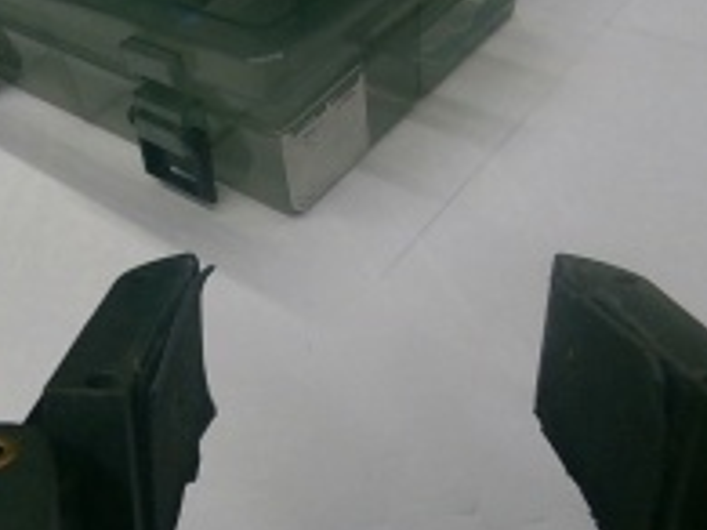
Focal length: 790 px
### What's the front-to-back distance from the spot at pixel 629,230 to the spot at pixel 9,190, relative to the camera? [inches] Tell me briefly.
About 1.3 in.

### How far is the spot at pixel 349,346 from the spot at pixel 9,190? [inches] Tell me briefly.
About 5.1 in, straight-line.

### So how far is the spot at pixel 567,125 from the spot at pixel 629,230? [inches] Tell me briefly.
I'd say 1.8 in.

### What's the camera depth reading for the spot at pixel 618,390? [inches] Tell me briefly.
Roughly 3.4 in from the viewpoint.

